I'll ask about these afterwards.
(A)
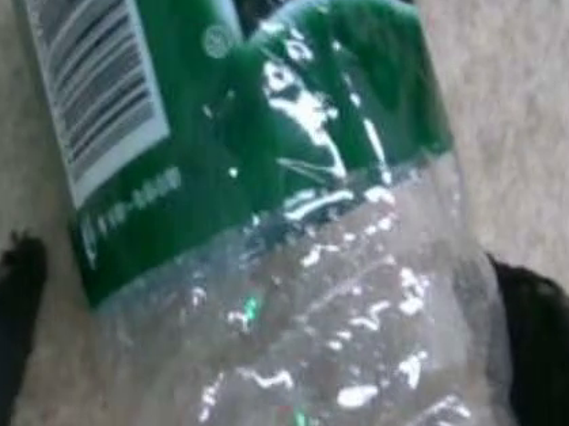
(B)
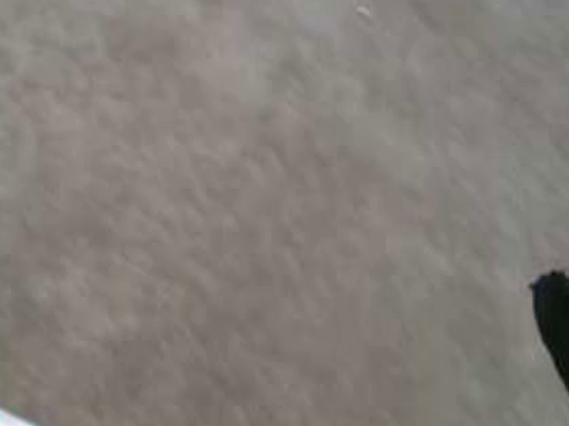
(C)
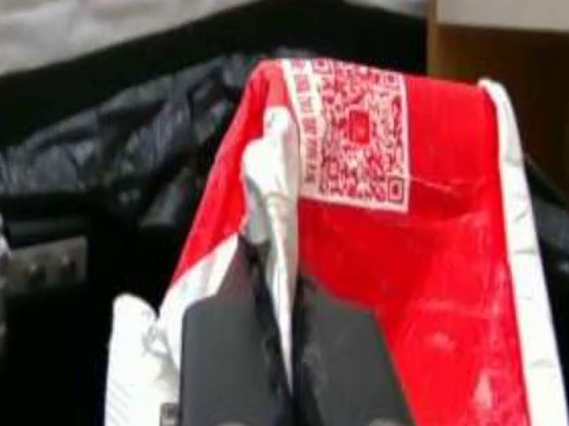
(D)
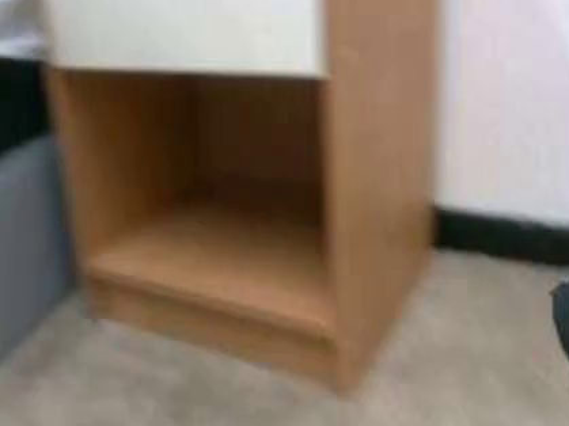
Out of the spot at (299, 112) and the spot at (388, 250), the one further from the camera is the spot at (299, 112).
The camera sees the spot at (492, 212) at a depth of 96.1 centimeters.
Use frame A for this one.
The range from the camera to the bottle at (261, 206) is 9.9 centimeters.
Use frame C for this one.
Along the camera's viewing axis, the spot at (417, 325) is 15.4 centimeters out.
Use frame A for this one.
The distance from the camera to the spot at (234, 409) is 9.8 centimeters.
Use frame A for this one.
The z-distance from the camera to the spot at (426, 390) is 10.3 centimeters.
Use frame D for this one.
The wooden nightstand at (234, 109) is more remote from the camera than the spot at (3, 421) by 34.7 centimeters.
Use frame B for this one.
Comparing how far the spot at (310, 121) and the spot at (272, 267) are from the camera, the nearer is the spot at (272, 267).
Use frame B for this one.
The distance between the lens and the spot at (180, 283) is 27.7 centimeters.
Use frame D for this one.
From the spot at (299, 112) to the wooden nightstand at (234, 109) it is 11.5 centimeters.
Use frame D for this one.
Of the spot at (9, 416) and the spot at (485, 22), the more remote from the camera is the spot at (485, 22).
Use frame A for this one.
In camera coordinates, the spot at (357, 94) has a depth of 10.3 centimeters.
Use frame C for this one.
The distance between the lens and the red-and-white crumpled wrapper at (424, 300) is 15.5 centimeters.
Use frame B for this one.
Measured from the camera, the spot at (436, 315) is 30.7 centimeters away.
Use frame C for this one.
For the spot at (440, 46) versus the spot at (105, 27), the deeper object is the spot at (440, 46).
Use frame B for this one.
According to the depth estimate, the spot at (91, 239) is 27.6 centimeters from the camera.
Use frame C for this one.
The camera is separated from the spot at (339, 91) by 14.9 centimeters.
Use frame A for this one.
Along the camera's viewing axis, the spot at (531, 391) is 11.7 centimeters out.
